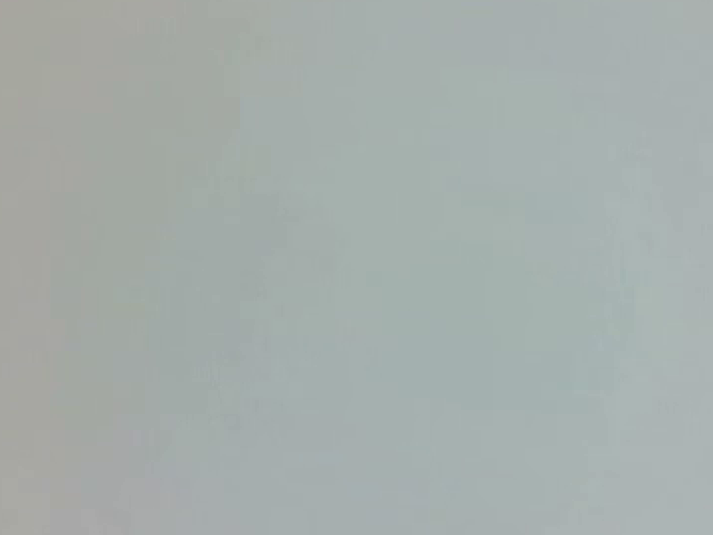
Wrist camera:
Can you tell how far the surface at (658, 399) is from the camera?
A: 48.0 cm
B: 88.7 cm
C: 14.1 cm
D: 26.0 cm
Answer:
A
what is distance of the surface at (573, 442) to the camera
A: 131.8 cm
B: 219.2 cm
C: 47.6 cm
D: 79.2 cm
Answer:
C
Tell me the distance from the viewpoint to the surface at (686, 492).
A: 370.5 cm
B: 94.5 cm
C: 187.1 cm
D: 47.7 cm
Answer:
D
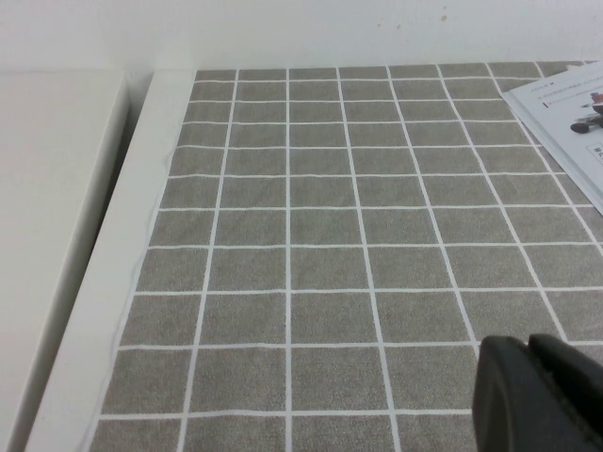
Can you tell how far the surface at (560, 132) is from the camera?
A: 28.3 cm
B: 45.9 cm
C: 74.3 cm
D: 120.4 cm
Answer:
B
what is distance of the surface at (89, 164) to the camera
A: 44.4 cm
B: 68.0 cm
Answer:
A
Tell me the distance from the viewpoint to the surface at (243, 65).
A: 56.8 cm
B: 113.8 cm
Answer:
A
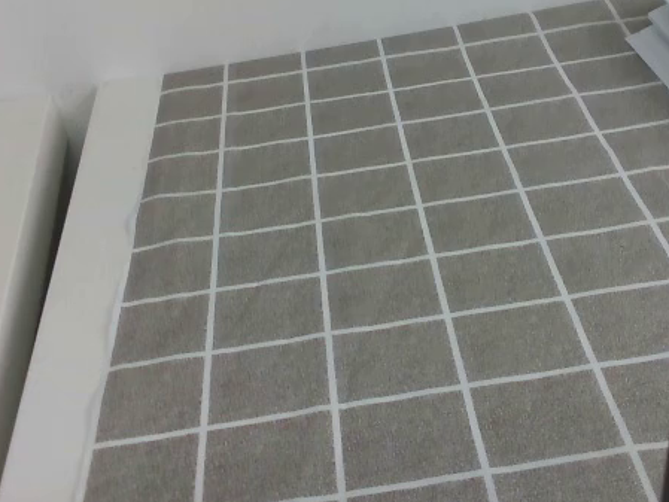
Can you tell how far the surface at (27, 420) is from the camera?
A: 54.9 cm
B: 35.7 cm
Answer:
B
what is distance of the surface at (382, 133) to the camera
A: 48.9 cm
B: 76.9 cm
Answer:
A
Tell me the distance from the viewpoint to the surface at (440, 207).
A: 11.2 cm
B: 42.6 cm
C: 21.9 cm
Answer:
B
